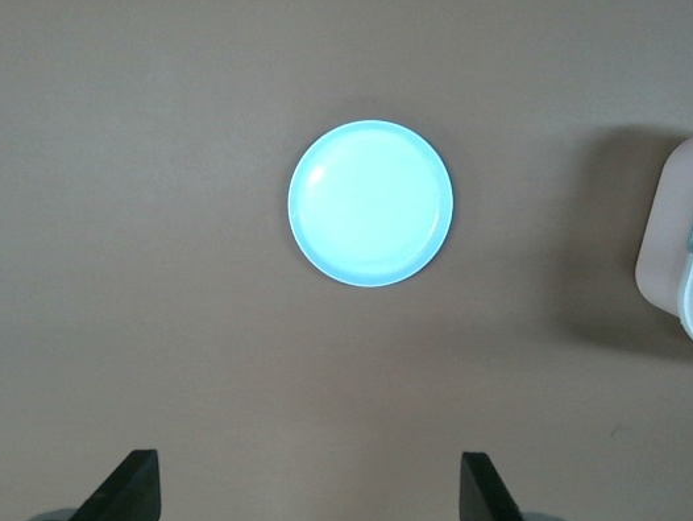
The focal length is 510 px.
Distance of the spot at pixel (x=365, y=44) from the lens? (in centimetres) approx. 58.0 cm
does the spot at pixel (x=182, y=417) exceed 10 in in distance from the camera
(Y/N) Y
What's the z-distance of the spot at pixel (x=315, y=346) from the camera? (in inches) approx. 24.5 in
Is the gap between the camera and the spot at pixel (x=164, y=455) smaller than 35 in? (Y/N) Y
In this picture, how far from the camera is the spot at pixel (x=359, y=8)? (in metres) approx. 0.576 m
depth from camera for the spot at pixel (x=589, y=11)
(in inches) approx. 22.4 in
